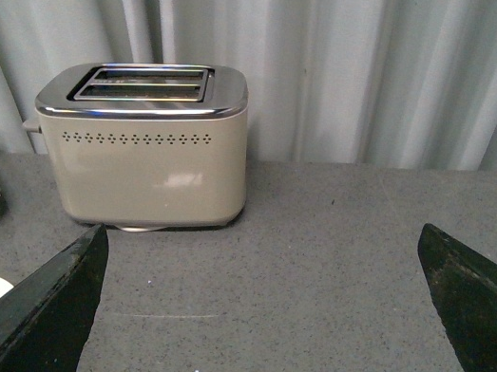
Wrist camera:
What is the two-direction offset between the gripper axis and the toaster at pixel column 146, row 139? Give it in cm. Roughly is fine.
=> left 10; down 13
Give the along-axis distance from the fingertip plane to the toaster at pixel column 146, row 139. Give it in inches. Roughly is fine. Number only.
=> 12
